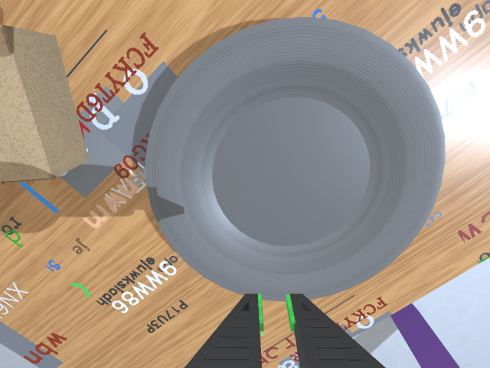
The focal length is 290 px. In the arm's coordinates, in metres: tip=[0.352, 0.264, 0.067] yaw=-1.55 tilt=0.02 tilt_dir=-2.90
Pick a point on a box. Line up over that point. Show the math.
Box: at (36, 109)
Going straight down, the gripper lands at: (263, 210)
Error right in the picture: about -0.111 m
Error up in the picture: about 0.067 m
Picture right, in the arm's axes = (cos(yaw), sin(yaw)) = (cos(-1.55), sin(-1.55)) = (0.021, -1.000)
Picture up, in the arm's axes = (-sin(yaw), cos(yaw)) = (1.000, 0.021)
Move = error right * picture right + error up * picture up = -0.111 * (0.021, -1.000) + 0.067 * (1.000, 0.021) = (0.065, 0.112) m
New position = tip + move = (0.352, 0.264) + (0.065, 0.112) = (0.417, 0.376) m
Distance to move = sqrt(0.065^2 + 0.112^2) = 0.129 m
Lined up to begin with (within 0.02 m)? 0.129 >= 0.02, so no
